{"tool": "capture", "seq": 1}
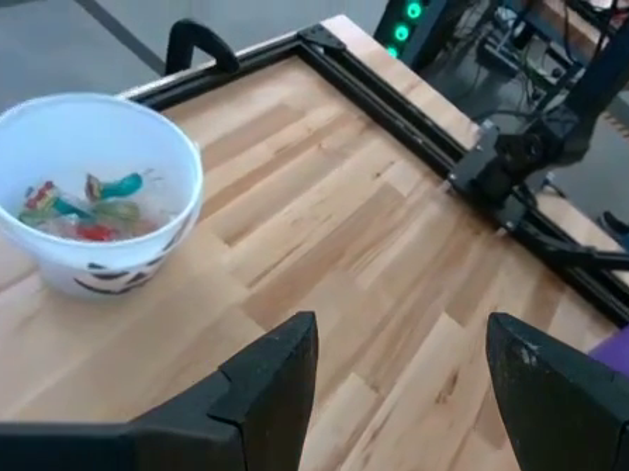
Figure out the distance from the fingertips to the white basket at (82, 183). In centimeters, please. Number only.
38
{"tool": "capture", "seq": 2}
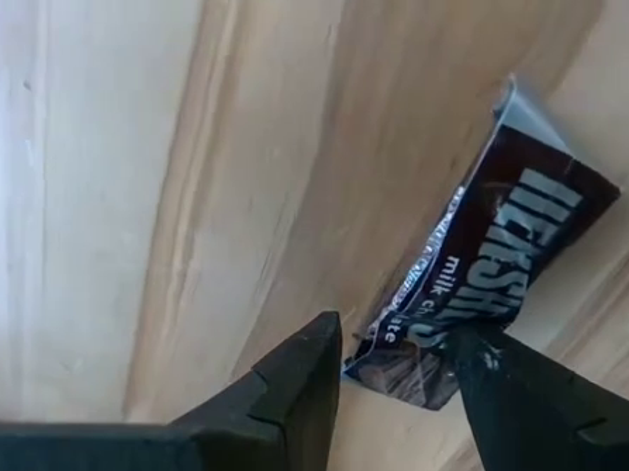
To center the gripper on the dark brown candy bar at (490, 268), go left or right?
right
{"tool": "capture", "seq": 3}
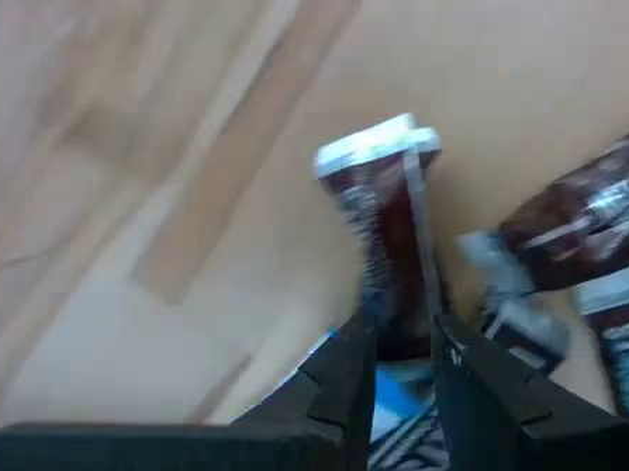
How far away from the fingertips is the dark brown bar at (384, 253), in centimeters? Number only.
2
